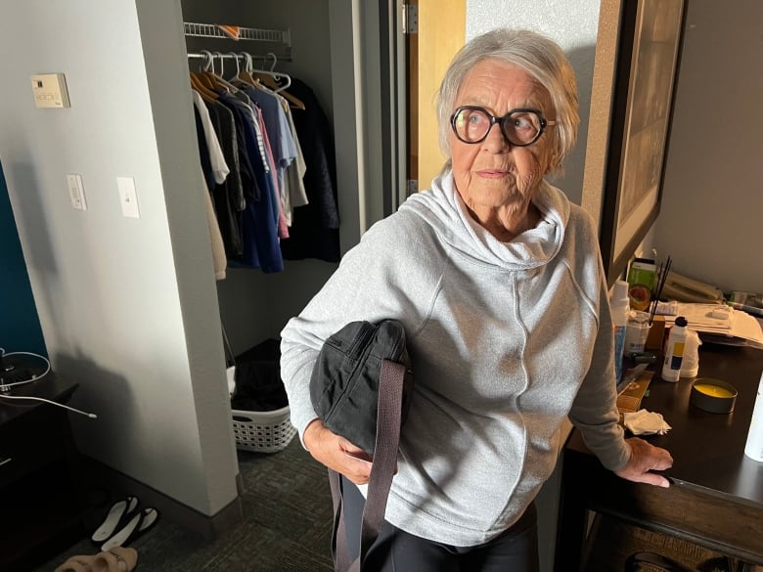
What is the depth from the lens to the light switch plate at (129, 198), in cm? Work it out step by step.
Edge pixels: (124, 176), (131, 218)
Physical span across the view ≈ 11.7 cm
Span in the image = √((131 - 124)² + (218 - 176)²) = 43 px
Focal length ≈ 580 px
Depth = focal length × physical span / span in the image = 580 × 11.7 / 43 = 157.8 cm
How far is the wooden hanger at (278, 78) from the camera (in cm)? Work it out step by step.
Edge pixels: (244, 54), (305, 109)
Physical span across the view ≈ 36.8 cm
Span in the image = √((305 - 244)² + (109 - 54)²) = 82 px
Depth = focal length × physical span / span in the image = 580 × 36.8 / 82 = 260.3 cm
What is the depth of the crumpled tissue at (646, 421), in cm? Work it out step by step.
Edge pixels: (623, 425), (668, 423)
Physical span across the view ≈ 9.3 cm
Span in the image = √((668 - 623)² + (425 - 423)²) = 45 px
Depth = focal length × physical span / span in the image = 580 × 9.3 / 45 = 119.9 cm
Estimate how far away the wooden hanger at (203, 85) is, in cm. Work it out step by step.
Edge pixels: (189, 75), (216, 96)
Physical span across the view ≈ 13.4 cm
Span in the image = √((216 - 189)² + (96 - 75)²) = 34 px
Depth = focal length × physical span / span in the image = 580 × 13.4 / 34 = 228.6 cm
